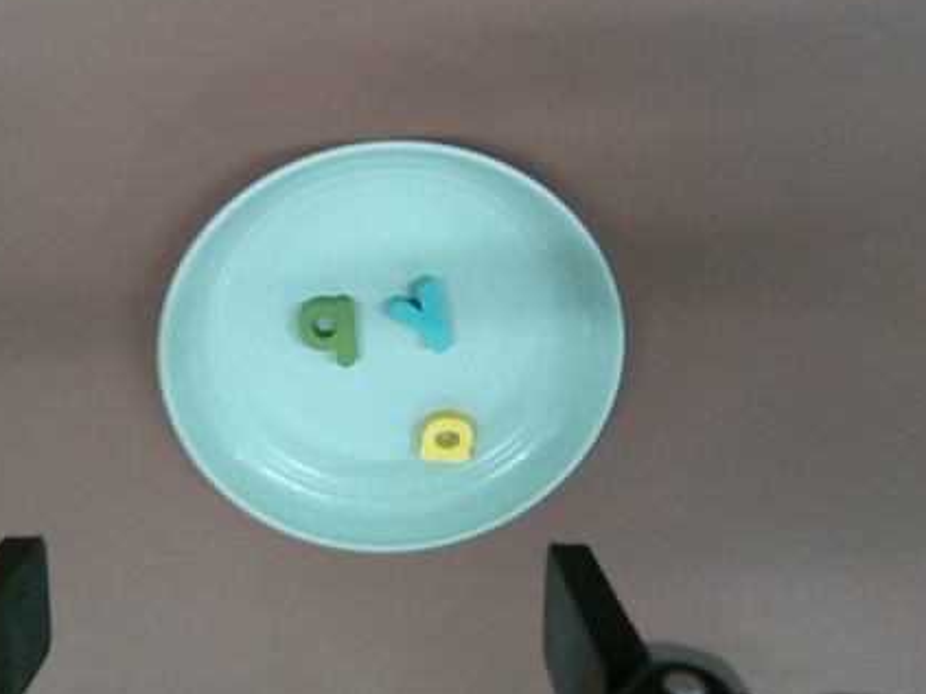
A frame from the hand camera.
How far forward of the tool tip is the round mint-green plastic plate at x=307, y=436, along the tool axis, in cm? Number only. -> 23.3
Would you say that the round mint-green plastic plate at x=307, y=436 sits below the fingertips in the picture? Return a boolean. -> false
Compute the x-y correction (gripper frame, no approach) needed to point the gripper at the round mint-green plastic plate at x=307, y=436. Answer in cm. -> 1.2 left, 5.4 down
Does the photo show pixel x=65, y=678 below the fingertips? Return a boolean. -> true
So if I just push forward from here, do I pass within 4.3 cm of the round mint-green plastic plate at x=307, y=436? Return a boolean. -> false
